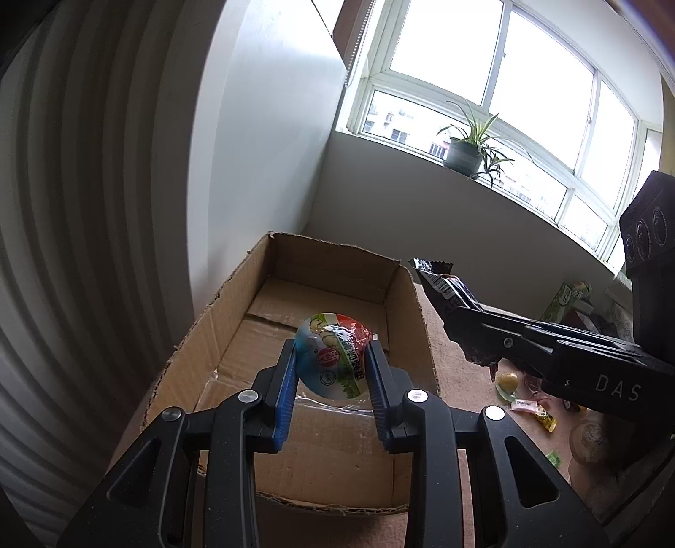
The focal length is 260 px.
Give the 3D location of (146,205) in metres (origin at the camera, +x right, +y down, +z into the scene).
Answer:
(-0.153, -0.062, 0.168)

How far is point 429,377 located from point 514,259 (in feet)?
2.948

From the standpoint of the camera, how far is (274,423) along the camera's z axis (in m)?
0.071

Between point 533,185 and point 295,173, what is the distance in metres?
1.712

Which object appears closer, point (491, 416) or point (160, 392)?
point (491, 416)

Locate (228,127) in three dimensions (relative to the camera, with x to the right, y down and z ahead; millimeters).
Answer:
(-93, -136, 190)

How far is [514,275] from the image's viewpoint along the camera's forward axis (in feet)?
2.746

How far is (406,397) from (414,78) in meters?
1.620

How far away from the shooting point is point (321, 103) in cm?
47.3

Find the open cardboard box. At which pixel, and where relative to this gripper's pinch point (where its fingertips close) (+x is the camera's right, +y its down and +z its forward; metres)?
[236,291], offset (-0.086, -0.025, 0.091)

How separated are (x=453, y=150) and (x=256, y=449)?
3.179 ft

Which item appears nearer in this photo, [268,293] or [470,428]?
[470,428]

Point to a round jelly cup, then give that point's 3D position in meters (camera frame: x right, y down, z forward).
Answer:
[331, 354], at (0.000, 0.032, 0.108)

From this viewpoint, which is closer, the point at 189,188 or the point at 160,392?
the point at 160,392

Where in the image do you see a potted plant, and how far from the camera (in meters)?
[468,148], 0.700 meters

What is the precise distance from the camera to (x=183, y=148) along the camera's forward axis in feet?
0.463

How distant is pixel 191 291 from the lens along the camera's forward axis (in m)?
0.211

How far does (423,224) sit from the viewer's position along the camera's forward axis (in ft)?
2.633

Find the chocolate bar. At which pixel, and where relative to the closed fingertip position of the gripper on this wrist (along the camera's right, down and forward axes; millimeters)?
(447, 287), offset (64, -31, 3)

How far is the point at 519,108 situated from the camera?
1.048 meters

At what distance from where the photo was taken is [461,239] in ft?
2.646
